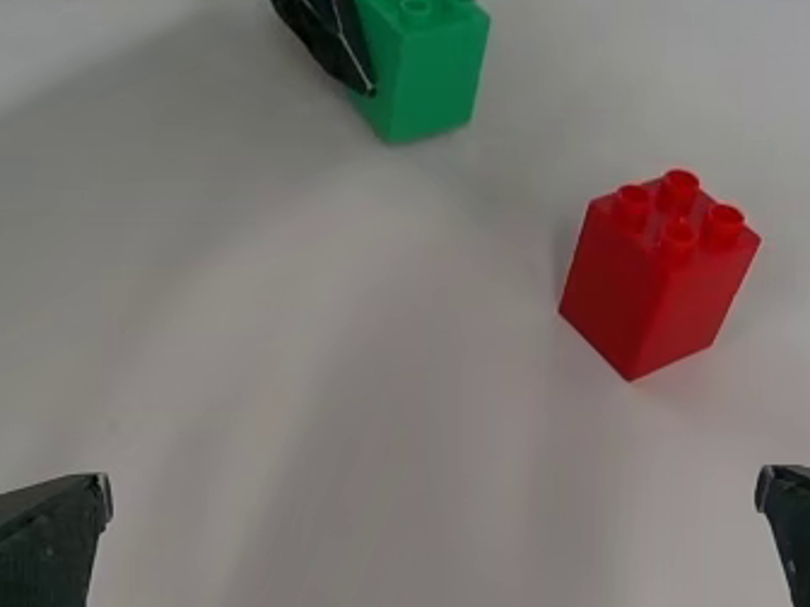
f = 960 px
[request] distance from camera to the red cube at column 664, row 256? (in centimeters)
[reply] Approx. 22.3 centimeters
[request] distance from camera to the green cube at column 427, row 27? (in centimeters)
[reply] Approx. 28.9 centimeters
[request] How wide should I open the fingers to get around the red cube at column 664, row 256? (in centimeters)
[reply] Approx. 4.2 centimeters
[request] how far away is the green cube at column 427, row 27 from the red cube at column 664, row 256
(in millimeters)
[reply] Approx. 117 millimeters
